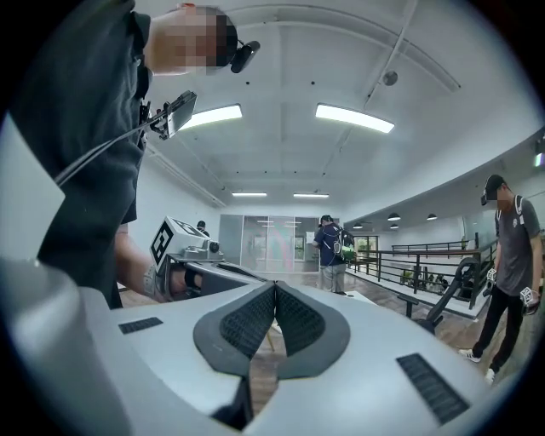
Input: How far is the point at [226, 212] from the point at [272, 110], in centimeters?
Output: approx. 428 centimeters
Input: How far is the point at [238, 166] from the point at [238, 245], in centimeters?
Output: approx. 305 centimeters
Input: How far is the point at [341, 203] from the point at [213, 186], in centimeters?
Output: approx. 532 centimeters
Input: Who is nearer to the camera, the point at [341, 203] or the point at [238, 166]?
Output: the point at [238, 166]
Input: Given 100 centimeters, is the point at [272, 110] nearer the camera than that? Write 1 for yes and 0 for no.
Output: 0
